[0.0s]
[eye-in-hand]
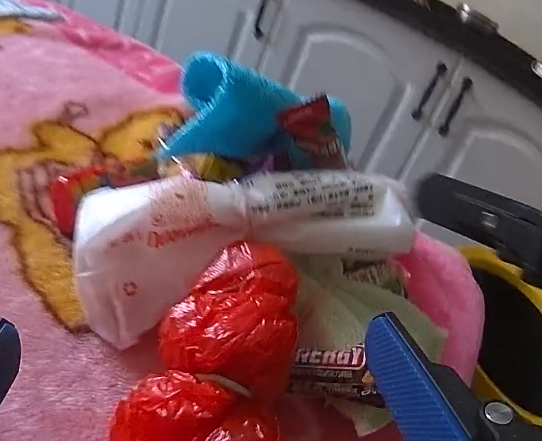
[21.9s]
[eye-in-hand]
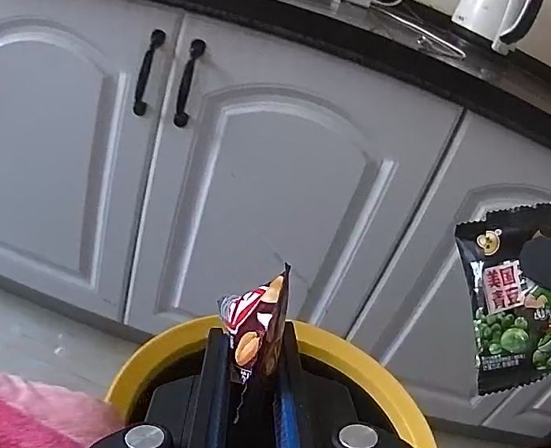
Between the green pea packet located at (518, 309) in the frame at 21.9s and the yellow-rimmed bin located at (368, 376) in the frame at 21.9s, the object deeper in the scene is the yellow-rimmed bin.
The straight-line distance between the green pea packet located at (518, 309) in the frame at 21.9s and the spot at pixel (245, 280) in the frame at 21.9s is 63 cm.
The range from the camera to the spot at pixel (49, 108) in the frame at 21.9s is 68 cm.
